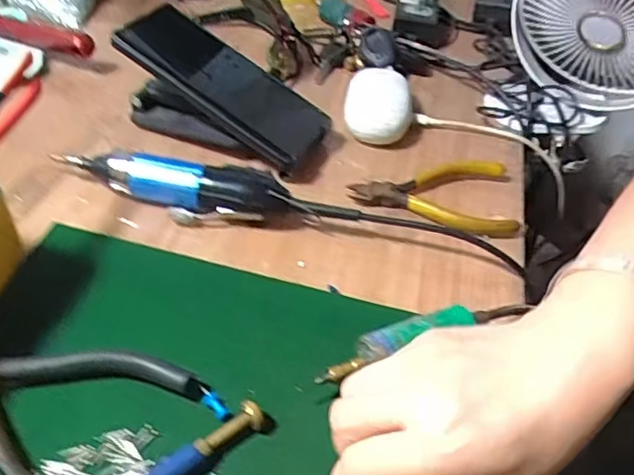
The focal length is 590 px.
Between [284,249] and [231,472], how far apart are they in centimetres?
15.5

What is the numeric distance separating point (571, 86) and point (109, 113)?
1.425ft

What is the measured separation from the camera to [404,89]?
1.711 feet

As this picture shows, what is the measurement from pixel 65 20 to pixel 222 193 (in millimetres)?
348

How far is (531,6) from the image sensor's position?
525 millimetres

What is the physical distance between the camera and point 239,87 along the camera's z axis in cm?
47.8

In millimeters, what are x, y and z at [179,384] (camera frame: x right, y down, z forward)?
(-70, 75, 299)

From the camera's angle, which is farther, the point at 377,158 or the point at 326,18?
the point at 326,18

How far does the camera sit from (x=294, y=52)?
1.922 feet

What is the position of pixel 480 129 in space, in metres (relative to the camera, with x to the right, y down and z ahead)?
(0.145, -0.096, 0.521)

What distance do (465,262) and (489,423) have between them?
19.3cm

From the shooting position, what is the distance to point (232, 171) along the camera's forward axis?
15.70 inches

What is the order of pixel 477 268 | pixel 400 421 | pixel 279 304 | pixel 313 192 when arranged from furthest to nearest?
pixel 313 192
pixel 477 268
pixel 279 304
pixel 400 421

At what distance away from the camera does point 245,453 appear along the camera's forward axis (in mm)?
286

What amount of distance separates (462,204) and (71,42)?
365mm

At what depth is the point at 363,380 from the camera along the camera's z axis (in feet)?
0.856

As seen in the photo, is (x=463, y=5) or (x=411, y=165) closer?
(x=411, y=165)

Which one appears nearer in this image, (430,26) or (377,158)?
(377,158)

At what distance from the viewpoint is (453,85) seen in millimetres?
593

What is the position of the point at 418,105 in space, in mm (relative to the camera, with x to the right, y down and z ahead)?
(94, -122, 543)

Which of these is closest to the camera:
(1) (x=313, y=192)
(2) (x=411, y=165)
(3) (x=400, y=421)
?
(3) (x=400, y=421)

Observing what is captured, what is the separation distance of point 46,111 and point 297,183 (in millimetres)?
232

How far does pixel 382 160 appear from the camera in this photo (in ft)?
1.610
